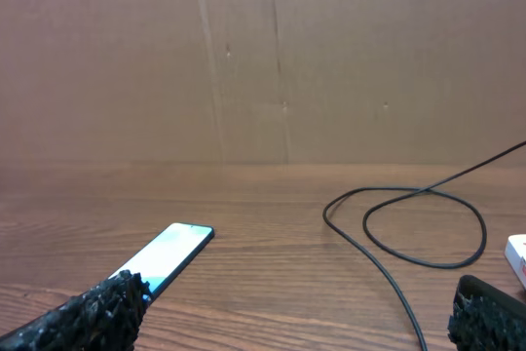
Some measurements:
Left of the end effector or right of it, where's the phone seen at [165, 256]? left
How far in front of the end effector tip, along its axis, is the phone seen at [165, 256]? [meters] Still 0.25 m.
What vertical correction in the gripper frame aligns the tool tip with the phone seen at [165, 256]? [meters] Move 0.19 m down.
